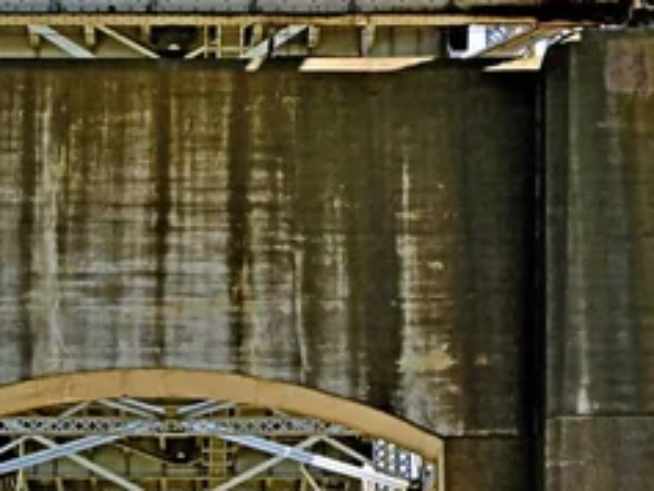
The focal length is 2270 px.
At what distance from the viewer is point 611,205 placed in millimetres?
14953

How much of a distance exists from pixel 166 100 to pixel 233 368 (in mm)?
1911

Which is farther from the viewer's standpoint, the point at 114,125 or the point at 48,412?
the point at 48,412

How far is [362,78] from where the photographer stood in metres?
15.6

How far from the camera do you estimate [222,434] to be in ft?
96.0

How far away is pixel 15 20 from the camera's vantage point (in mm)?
15588

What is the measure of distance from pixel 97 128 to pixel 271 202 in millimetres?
1281

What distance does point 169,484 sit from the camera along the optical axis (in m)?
34.5

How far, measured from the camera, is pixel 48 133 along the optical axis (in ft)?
50.1

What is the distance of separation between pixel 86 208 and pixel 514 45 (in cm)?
363

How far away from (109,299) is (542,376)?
288 centimetres

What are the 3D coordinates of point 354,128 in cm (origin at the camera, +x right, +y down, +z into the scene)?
(18, -79, 1542)

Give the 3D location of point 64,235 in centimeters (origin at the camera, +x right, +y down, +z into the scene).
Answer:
(-175, -7, 1507)

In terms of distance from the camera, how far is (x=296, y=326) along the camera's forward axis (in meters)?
15.0

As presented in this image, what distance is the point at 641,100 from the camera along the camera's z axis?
600 inches

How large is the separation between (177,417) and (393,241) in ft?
47.1

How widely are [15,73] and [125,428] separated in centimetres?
1365

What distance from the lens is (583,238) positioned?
14.8 metres

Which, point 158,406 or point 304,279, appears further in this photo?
point 158,406

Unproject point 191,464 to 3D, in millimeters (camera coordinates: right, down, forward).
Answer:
(-2032, 3306, 34046)

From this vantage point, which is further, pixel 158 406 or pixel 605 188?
pixel 158 406
